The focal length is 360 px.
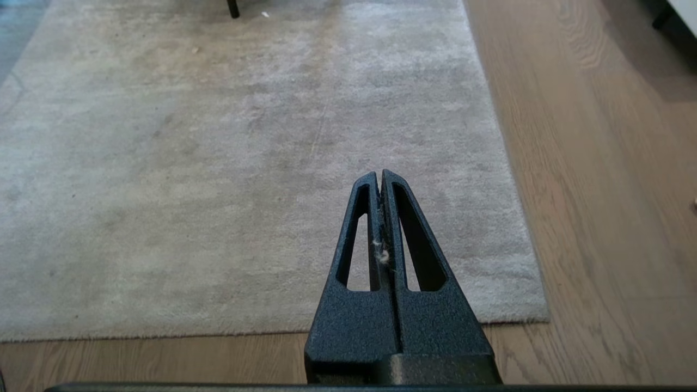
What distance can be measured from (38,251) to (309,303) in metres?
0.63

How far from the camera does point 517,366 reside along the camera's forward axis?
62.6 cm

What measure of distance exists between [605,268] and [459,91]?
21.00 inches

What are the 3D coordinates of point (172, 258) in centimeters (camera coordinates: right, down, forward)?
(-37.8, 12.0, 76.0)

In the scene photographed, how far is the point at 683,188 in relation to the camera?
765 millimetres

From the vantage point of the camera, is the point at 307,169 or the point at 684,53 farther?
the point at 684,53

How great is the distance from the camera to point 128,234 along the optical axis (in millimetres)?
791

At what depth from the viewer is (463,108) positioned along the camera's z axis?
2.969 feet

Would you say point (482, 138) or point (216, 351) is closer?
point (216, 351)

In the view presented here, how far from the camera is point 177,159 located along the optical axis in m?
0.88

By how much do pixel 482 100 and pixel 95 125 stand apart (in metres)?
1.04

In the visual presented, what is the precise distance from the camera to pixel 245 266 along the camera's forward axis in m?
0.74

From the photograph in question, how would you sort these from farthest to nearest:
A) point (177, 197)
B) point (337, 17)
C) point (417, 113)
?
point (337, 17), point (417, 113), point (177, 197)

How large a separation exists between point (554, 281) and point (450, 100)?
0.50 metres

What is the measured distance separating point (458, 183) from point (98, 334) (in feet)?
2.68

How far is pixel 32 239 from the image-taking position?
80.1 centimetres

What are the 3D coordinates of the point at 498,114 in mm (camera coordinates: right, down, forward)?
(383, -226, 894)

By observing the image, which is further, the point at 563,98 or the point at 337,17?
the point at 337,17

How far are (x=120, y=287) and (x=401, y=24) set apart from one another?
3.370ft

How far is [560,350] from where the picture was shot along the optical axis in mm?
632

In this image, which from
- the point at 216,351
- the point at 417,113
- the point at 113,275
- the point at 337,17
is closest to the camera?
the point at 216,351

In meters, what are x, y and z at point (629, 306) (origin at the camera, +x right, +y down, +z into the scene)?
(0.530, 0.194, 0.657)

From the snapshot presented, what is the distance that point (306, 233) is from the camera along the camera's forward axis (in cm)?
76.8
